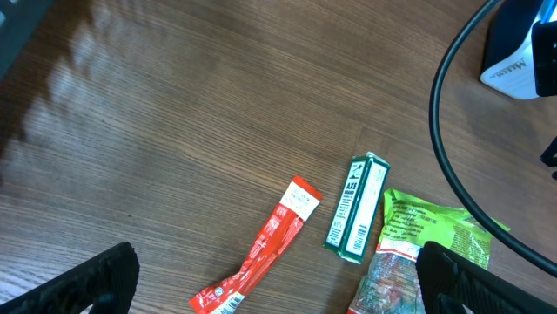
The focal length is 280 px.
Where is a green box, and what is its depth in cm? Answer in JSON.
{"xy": [368, 171], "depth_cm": 26.0}
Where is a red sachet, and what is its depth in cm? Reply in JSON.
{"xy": [219, 297], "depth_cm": 23.6}
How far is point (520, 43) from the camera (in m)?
0.303
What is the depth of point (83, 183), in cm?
22.8
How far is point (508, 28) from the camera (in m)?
0.327
